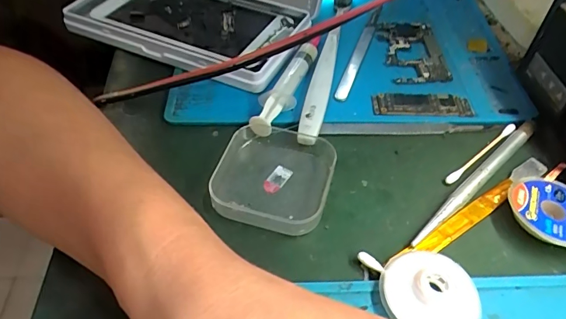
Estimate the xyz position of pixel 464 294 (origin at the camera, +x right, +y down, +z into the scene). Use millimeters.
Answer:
(81, 60, 189)

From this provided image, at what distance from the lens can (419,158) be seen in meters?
0.256

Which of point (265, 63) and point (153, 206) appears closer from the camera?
point (153, 206)

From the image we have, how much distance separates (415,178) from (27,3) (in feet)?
1.236

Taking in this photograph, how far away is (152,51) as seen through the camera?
306 millimetres

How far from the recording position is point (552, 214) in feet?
0.713

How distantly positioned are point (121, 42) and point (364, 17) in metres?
0.189

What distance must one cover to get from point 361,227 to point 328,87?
105 millimetres

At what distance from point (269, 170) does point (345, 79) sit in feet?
0.312

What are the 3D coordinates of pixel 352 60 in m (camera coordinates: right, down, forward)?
(0.050, -0.072, 0.308)

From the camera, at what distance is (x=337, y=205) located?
0.771 feet

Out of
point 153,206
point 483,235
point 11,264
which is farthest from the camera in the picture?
point 11,264

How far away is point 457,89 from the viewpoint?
29.4 cm

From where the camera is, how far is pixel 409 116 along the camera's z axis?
276 mm

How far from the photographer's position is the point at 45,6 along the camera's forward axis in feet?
1.176

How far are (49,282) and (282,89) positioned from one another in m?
0.169

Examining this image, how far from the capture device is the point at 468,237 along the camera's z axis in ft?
0.730

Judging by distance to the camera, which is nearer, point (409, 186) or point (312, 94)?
point (409, 186)

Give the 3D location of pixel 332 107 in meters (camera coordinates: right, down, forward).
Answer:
(0.033, -0.034, 0.278)

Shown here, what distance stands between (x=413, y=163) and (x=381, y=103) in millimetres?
49

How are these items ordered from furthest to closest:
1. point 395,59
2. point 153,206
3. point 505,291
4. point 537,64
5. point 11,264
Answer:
1. point 11,264
2. point 395,59
3. point 537,64
4. point 505,291
5. point 153,206

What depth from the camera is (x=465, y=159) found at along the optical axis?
254 millimetres

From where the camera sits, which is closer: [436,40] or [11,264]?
[436,40]
